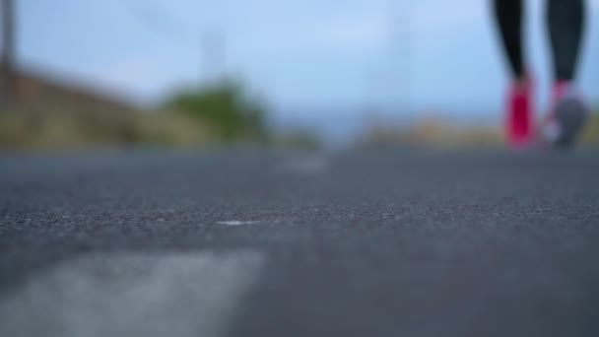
the pink running shoe seen at column 520, row 115 depth: 8 feet
line length the pink running shoe seen at column 520, row 115 to the shoe sole seen at column 569, row 121: 1 foot
